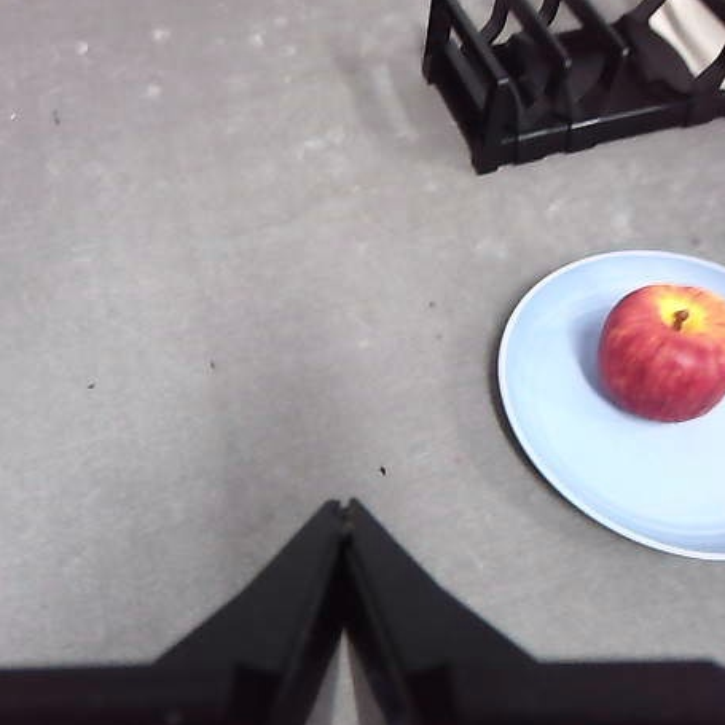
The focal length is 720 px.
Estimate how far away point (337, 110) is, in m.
0.561
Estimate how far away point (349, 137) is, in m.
0.545
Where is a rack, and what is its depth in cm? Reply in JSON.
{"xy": [540, 93], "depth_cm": 53.2}
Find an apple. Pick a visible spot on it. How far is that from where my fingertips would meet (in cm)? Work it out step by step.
Where the fingertips would meet: at (347, 550), depth ≈ 12.3 cm
Apple: at (674, 340), depth ≈ 37.5 cm
Ahead = object depth − fingertip depth = 37.5 − 12.3 = 25.2 cm
Right of the fingertips ≈ 17.1 cm
Down from the fingertips ≈ -4.9 cm
Total distance = √(ahead² + right² + down²) = √(25.2² + 17.1² + (-4.9)²) = 30.8 cm
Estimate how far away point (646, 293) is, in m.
0.399
